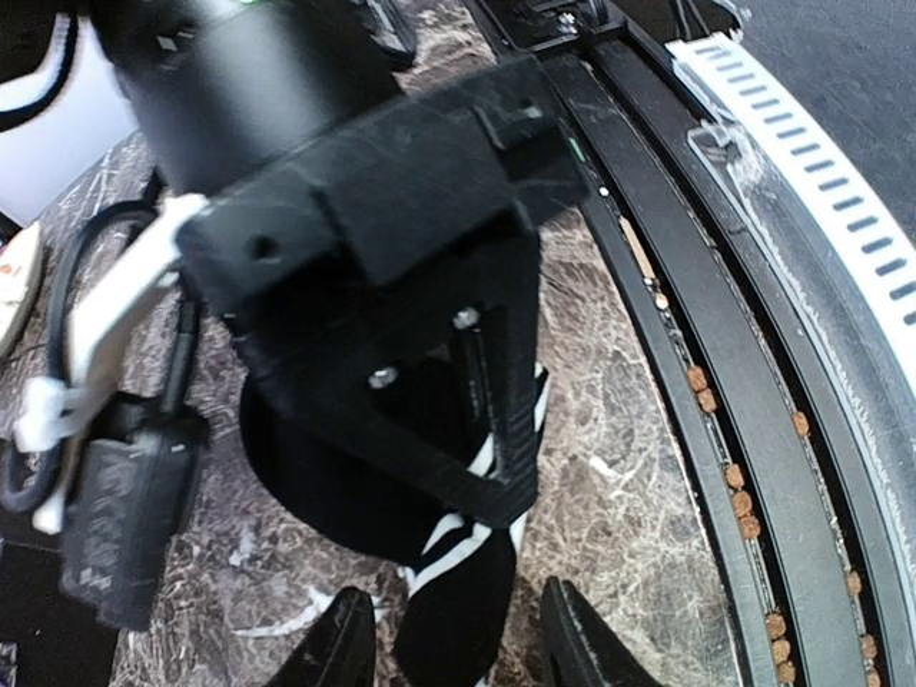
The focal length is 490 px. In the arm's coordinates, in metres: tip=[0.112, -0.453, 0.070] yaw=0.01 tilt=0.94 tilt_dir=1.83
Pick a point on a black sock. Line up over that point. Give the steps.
Black sock: pixel (458, 630)
Spot straight below the gripper: (502, 594)
Error right in the image ≈ -0.012 m
Error up in the image ≈ -0.010 m
Image right, in the arm's axes = (cos(yaw), sin(yaw)) = (cos(0.01), sin(0.01)) = (1.000, 0.010)
Image up, in the arm's axes = (-sin(yaw), cos(yaw)) = (-0.010, 1.000)
Move = error right × image right + error up × image up = -0.012 × (1.000, 0.010) + (-0.010) × (-0.010, 1.000) = (-0.012, -0.010) m
New position = tip + move = (0.112, -0.453) + (-0.012, -0.010) = (0.100, -0.463) m
Distance to move = √((-0.012)² + (-0.010)²) = 0.016 m
Lined up to begin with (within 0.02 m)? 0.016 < 0.02, so yes
